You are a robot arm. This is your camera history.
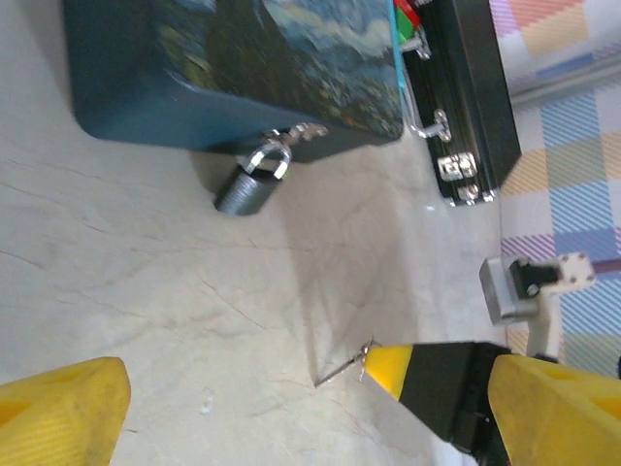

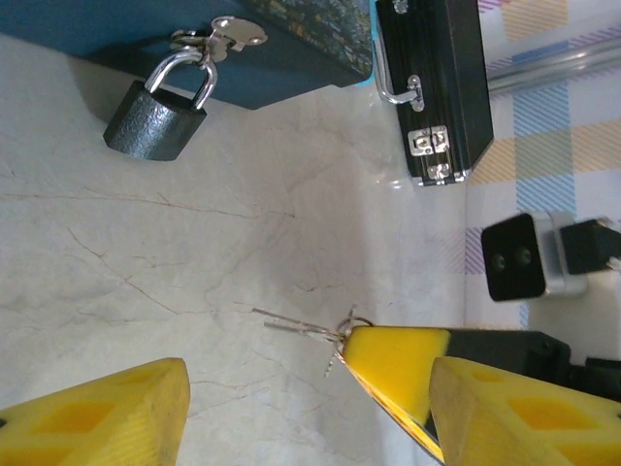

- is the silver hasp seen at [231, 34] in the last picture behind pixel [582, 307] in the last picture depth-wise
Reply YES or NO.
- NO
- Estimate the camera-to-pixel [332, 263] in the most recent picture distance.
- approx. 29.2 cm
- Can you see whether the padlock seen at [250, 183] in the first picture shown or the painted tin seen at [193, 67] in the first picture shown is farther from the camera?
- the padlock
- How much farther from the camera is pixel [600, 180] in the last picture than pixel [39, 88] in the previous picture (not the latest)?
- 46.7 cm
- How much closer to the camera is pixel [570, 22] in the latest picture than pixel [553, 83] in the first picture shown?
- 11.5 cm
